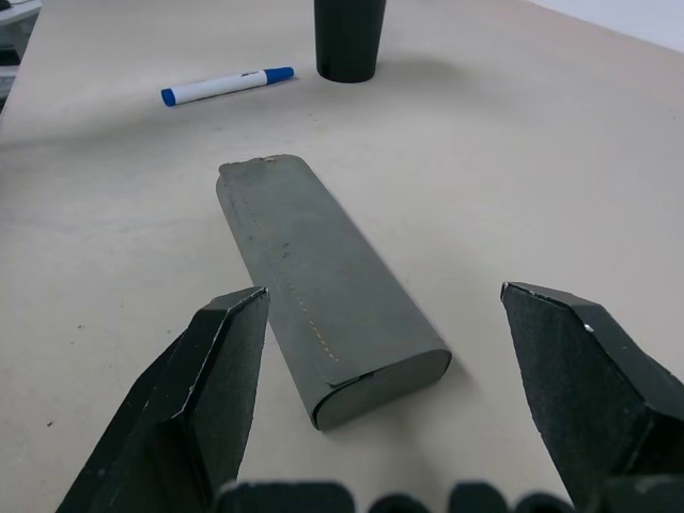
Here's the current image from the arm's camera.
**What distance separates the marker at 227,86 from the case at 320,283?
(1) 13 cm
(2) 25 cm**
2

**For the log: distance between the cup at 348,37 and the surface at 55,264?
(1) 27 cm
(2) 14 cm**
1

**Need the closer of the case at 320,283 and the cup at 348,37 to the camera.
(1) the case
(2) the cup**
1

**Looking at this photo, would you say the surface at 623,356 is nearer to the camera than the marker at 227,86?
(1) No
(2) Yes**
2

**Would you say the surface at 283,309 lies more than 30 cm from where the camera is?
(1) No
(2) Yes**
1

